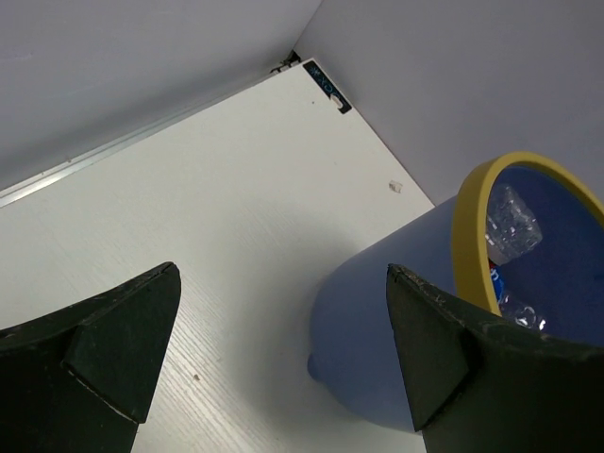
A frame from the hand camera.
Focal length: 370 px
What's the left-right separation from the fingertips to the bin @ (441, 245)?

11.0 centimetres to the right

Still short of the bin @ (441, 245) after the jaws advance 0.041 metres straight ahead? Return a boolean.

True

